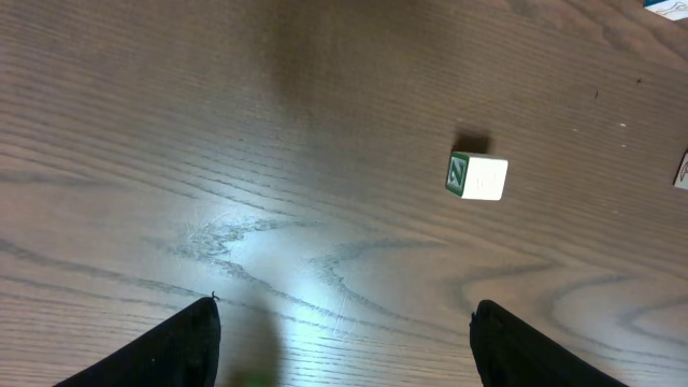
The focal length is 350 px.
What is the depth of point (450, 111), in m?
0.260
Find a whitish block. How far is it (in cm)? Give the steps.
Pixel: (476, 175)
Endpoints: (449, 172), (505, 181)
Span in pixels = √((505 − 449)² + (181 − 172)²) = 57 px
Physical span ≈ 3.9 cm
Distance = focal length × physical span / span in pixels = 350 × 3.9 / 57 = 23.9 cm
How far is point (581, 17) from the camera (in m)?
0.259
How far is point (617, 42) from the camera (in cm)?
26.8
